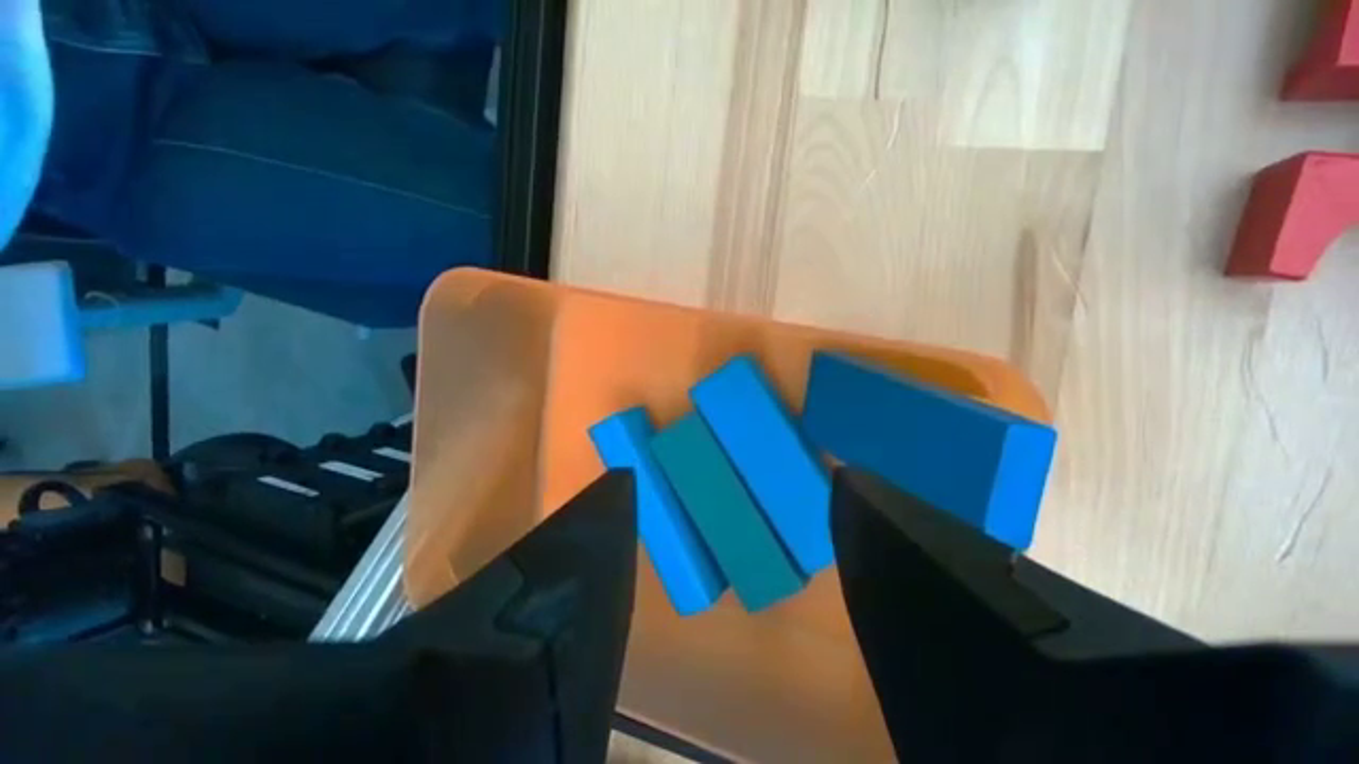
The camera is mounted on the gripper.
Input: With two side-by-side cameras at this spot, which would have the bigger pixel offset between views: the slim green bar or the red block at <1300, 213>?
Output: the red block
Input: Suppose a robot must pull the red block at <1300, 213>, not push it, so it ends up further off-centre in the image. Which side of the red block at <1300, 213> should the gripper hold, left or right?
Output: right
Input: Compared with the red block at <1300, 213>, does the slim green bar need the focus ring turned more toward minimum focus?
Output: no
Input: Sweeping your eyes across this photo in one direction, from which side, left or right, should you start so that the slim green bar is seen before the red block at <1300, 213>?
Output: left
